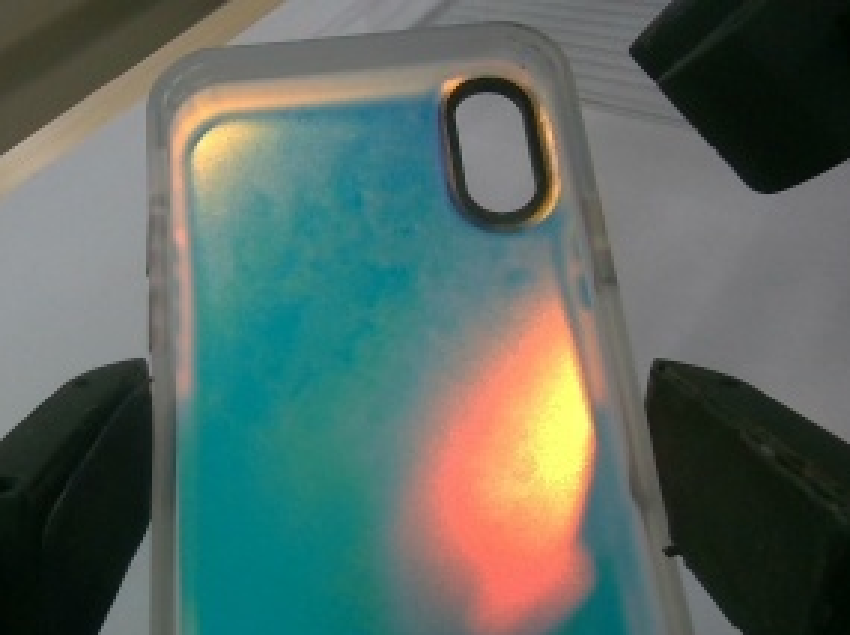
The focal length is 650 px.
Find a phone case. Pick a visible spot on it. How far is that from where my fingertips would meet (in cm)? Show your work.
Where the fingertips would meet: pixel (389, 401), depth ≈ 11.4 cm
Phone case: pixel (410, 564), depth ≈ 8.1 cm
Ahead = object depth − fingertip depth = 8.1 − 11.4 = -3.3 cm
Right of the fingertips ≈ 0.0 cm
Down from the fingertips ≈ 1.8 cm
Distance = √(ahead² + right² + down²) = √((-3.3)² + 0.0² + 1.8²) = 3.8 cm
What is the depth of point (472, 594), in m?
0.08
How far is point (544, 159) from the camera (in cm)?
9.6
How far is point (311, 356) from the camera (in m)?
0.09
